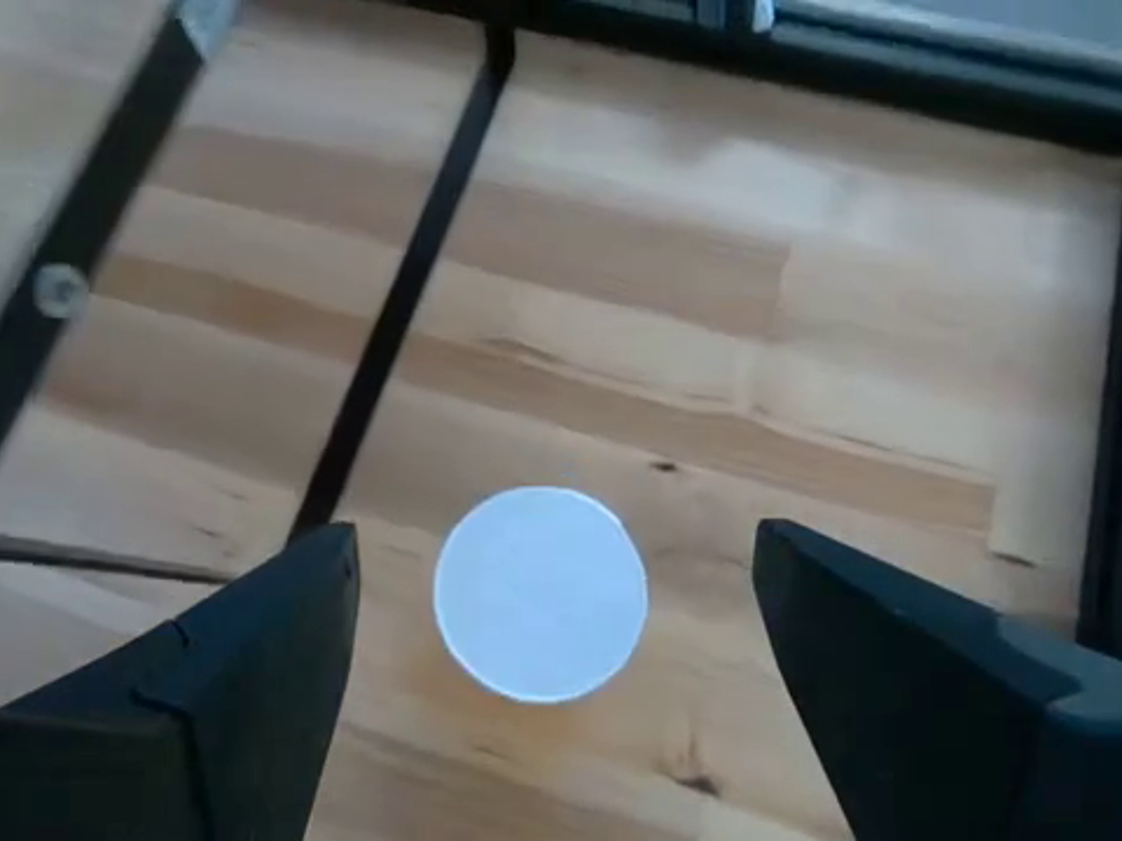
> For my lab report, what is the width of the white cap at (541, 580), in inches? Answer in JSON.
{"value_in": 1.7}
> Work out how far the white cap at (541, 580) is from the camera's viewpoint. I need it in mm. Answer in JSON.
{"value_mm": 156}
